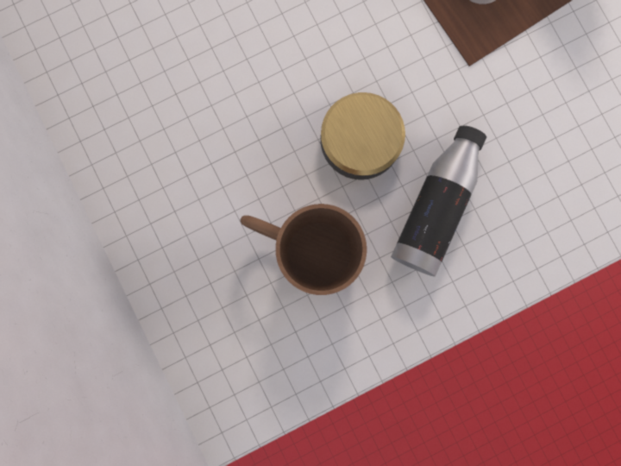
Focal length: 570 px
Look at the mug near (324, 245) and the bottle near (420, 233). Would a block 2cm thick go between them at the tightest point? yes
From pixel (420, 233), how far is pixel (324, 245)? about 10cm
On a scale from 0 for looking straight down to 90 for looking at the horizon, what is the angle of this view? about 5 degrees
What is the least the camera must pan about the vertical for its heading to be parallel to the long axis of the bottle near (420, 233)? about 24 degrees
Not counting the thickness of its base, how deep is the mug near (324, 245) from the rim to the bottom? about 10cm
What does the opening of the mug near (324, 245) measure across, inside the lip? about 7cm
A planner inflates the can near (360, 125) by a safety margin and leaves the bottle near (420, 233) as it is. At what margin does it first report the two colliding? about 3cm
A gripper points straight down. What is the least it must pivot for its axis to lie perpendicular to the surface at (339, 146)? about 0 degrees
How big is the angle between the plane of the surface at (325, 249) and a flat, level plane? about 0 degrees
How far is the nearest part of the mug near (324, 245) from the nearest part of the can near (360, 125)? about 5cm
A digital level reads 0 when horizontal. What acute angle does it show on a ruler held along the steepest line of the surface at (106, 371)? about 90 degrees
